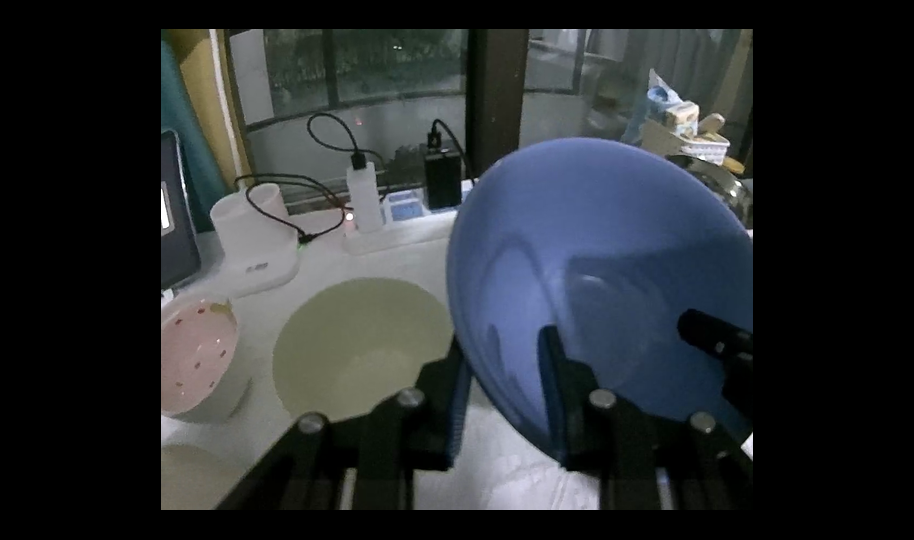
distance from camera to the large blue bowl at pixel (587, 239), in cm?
Roughly 19.6 centimetres from the viewpoint.
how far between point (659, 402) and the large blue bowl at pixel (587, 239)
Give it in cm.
Close to 10.8 centimetres.
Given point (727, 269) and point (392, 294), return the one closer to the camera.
Point (727, 269) is the nearer one.
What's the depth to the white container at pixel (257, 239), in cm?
About 31.3 centimetres from the camera.
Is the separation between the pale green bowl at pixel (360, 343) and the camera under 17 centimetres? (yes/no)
No
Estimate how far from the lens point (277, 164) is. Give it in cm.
It's about 46.4 centimetres away.
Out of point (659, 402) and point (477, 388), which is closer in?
The closer one is point (659, 402).
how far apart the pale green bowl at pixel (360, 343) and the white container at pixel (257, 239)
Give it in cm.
I'd say 18.3 centimetres.
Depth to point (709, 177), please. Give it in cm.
I'd estimate 25.4 centimetres.
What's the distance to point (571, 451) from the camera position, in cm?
Its depth is about 6.7 centimetres.
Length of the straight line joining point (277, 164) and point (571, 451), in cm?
It comes to 55.1 centimetres.
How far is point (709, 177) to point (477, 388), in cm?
approx 29.7 centimetres
